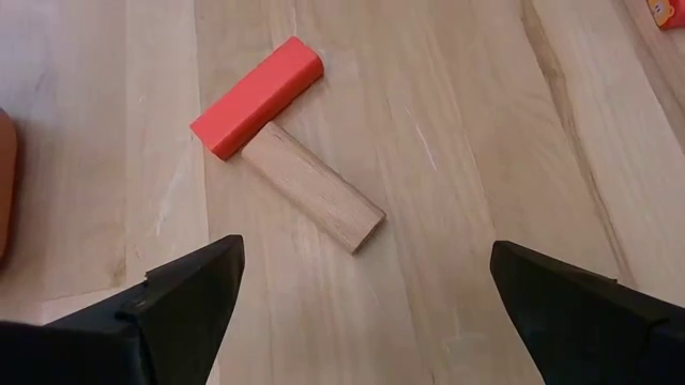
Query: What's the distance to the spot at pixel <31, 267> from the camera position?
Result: It's about 0.189 m away.
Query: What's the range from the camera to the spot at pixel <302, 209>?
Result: The depth is 0.178 m.
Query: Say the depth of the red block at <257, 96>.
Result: I'd say 0.187 m.
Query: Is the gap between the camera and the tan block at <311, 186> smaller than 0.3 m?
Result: yes
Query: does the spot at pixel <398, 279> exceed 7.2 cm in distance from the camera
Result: yes
